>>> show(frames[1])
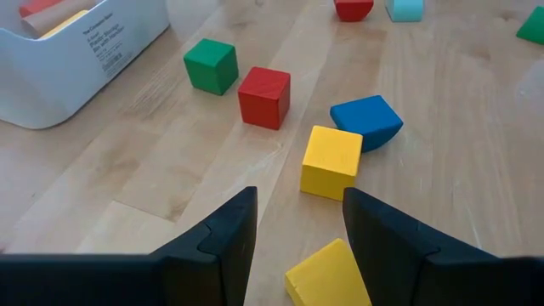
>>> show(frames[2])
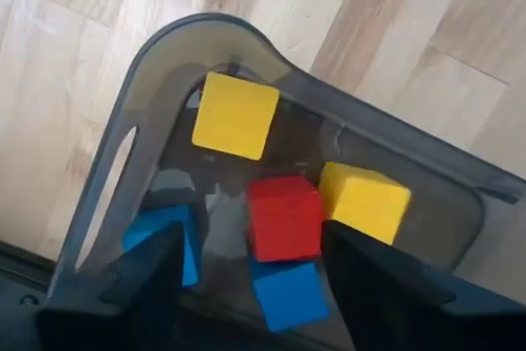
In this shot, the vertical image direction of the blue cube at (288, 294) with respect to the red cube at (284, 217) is down.
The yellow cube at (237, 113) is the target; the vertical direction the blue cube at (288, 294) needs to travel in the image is up.
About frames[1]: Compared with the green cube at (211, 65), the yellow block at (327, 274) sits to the right in the photo.
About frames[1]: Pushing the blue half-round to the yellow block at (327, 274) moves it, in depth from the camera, closer
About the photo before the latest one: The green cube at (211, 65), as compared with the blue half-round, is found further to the left in the image.
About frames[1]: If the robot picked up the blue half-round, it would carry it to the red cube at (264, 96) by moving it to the left in the frame.
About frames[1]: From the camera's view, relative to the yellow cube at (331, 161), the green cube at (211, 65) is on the left.
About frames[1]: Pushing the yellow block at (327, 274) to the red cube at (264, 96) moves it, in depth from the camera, farther
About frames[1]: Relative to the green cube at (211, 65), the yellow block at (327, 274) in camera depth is closer.
